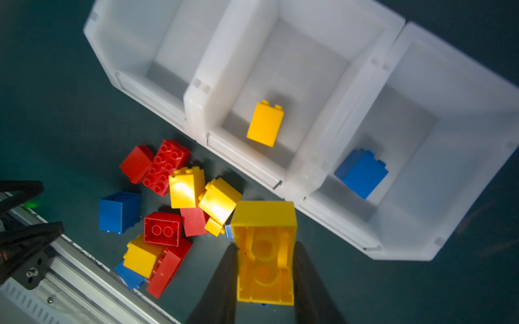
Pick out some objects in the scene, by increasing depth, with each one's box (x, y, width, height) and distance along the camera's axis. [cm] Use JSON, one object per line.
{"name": "blue toy brick", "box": [335, 149, 53, 50], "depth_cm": 19.8}
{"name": "white plastic bin", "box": [287, 23, 232, 237], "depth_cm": 20.5}
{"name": "white plastic bin", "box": [184, 0, 220, 197], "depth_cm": 22.4}
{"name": "red toy brick", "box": [153, 140, 38, 35], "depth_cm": 22.9}
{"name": "white plastic bin", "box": [84, 0, 145, 132], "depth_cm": 23.0}
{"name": "blue toy brick", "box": [99, 192, 41, 42], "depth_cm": 23.2}
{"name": "red toy brick", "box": [147, 237, 45, 62], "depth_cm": 23.2}
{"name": "red toy brick", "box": [143, 163, 26, 34], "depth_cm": 23.8}
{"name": "red toy brick", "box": [144, 212, 37, 35], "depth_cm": 24.0}
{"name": "red toy brick", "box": [180, 207, 29, 30], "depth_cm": 24.0}
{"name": "red toy brick", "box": [120, 146, 34, 38], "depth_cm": 24.0}
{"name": "blue toy brick", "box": [115, 261, 32, 29], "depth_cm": 25.4}

